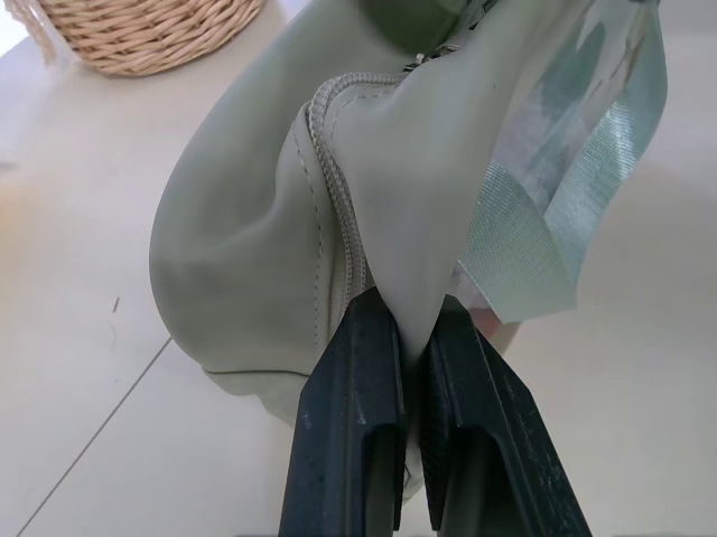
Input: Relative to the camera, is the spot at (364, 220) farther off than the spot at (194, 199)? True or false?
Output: False
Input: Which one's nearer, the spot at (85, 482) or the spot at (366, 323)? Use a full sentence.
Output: Of the spot at (85, 482) and the spot at (366, 323), the one in front from the camera's view is the spot at (366, 323).
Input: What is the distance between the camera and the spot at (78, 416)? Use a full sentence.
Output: The spot at (78, 416) appears at a camera distance of 0.224 meters.
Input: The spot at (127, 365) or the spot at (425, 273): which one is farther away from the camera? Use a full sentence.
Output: Of the spot at (127, 365) and the spot at (425, 273), the one sitting further away is the spot at (127, 365).
